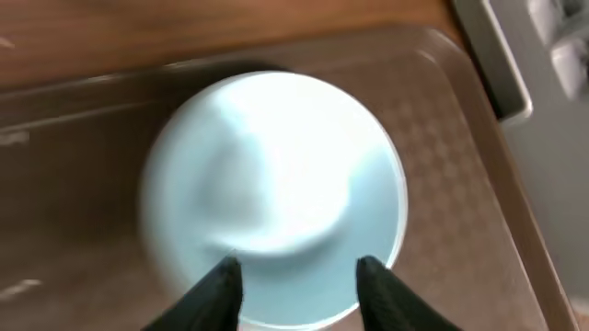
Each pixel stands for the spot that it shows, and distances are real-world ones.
The distance separating point (512, 56) and point (54, 282) is roughly 32 cm.
In this image, the depth of point (61, 139) is roughly 16 cm.
Straight-line distance, point (459, 305) to point (61, 139): 27 cm.
Between point (35, 79) and point (274, 63), the distance is 13 cm.
